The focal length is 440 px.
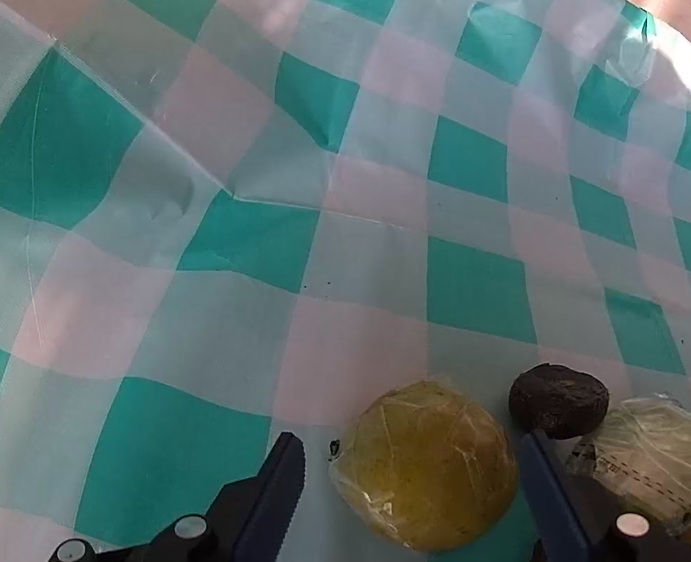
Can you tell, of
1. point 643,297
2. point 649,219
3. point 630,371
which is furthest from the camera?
point 649,219

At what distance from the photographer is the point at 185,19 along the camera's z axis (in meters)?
0.181

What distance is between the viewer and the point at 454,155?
0.894 feet

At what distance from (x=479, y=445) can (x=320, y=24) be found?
27.0 centimetres

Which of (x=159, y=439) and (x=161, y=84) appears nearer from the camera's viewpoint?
(x=159, y=439)

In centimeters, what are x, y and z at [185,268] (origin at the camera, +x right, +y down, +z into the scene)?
(-6.8, -0.6, 17.8)

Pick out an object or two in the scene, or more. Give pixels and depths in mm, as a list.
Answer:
- checked tablecloth (204, 292): 171 mm

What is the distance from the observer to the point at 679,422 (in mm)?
129

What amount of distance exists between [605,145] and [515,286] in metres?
0.198

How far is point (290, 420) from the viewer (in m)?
0.144

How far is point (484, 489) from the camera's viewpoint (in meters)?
0.115

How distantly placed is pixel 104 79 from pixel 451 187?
0.203m

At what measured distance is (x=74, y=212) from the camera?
0.489 feet

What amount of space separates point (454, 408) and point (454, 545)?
4.4 cm

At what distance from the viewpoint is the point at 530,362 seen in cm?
18.2

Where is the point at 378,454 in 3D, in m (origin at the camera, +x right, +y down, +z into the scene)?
(0.009, 0.050, 0.121)

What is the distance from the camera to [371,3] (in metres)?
0.269

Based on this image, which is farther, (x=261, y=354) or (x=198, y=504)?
(x=261, y=354)
